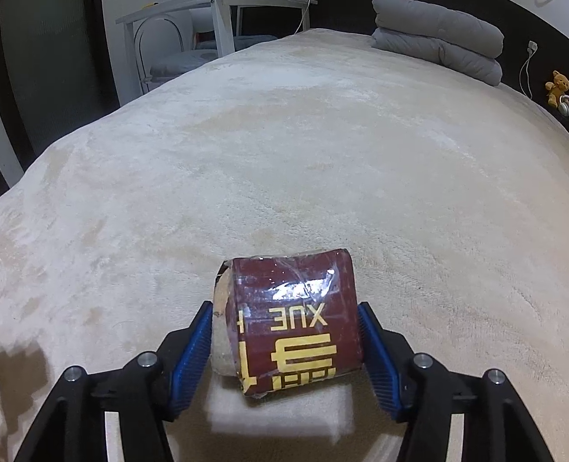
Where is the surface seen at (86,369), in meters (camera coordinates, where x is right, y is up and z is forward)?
(-0.110, -0.075, 0.104)

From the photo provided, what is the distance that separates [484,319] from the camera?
0.123 metres

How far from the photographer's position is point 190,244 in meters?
0.161

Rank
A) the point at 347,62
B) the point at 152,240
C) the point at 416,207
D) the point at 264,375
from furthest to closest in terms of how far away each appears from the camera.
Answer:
the point at 347,62, the point at 416,207, the point at 152,240, the point at 264,375

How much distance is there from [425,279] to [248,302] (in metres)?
0.107

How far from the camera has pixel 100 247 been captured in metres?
0.160

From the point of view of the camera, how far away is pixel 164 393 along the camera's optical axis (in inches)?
2.42

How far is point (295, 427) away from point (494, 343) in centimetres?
12.2

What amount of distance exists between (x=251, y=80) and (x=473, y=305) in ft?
1.448

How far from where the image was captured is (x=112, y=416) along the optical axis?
91 millimetres

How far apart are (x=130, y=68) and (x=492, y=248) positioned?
1.400m

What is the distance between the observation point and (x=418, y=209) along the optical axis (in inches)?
7.22

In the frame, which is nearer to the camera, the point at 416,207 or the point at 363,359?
the point at 363,359

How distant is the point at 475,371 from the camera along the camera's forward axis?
0.104m

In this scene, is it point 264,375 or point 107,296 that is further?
point 107,296

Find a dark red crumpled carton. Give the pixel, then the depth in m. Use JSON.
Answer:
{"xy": [293, 319], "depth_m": 0.098}

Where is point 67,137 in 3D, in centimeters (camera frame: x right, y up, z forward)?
(-32.0, 14.3, 28.5)

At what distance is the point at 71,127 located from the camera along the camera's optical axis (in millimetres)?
1046
